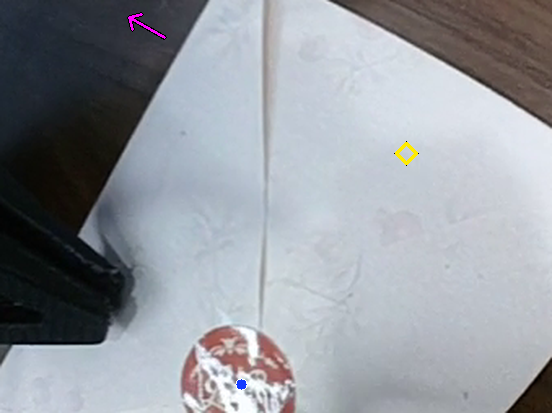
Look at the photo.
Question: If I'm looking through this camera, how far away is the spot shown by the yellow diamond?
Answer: 4.5 inches

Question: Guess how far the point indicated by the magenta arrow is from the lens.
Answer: 6.0 inches

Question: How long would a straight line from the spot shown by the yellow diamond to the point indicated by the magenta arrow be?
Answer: 3.6 inches

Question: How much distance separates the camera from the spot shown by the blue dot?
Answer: 4.9 inches

